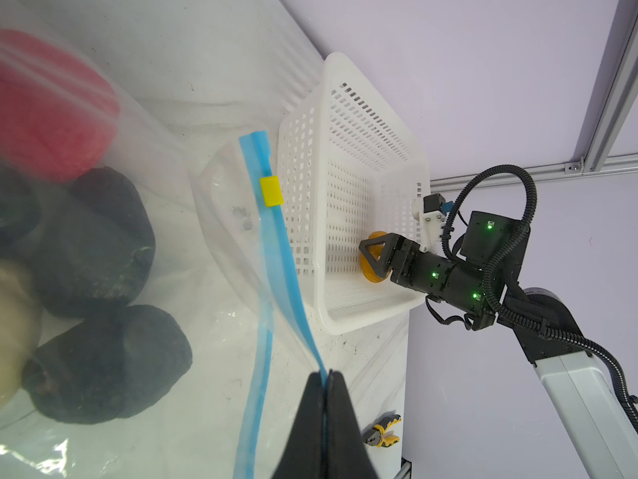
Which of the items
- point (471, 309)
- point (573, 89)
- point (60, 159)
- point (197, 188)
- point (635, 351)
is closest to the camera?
point (60, 159)

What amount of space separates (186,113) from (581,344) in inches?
17.45

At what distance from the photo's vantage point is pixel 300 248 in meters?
0.268

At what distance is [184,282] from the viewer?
248 mm

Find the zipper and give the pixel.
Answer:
(278, 248)

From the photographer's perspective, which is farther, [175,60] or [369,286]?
[369,286]

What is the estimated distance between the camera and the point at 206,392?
0.266 meters

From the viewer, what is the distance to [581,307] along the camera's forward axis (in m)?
0.581

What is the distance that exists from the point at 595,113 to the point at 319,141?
1.845 feet

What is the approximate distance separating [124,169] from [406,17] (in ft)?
1.284

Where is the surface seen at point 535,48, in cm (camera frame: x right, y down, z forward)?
(31.5, -25.9, 37.6)

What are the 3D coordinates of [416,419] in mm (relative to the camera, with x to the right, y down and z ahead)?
(266, 457, 730)

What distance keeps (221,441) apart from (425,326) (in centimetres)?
62.6

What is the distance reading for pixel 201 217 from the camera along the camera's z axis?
0.260 meters

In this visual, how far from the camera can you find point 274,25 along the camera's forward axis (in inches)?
13.30

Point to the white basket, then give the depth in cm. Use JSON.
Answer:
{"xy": [365, 137], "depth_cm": 41.1}

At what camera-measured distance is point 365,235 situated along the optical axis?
521 mm

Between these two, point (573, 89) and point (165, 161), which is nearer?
point (165, 161)

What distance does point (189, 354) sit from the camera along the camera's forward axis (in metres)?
0.252
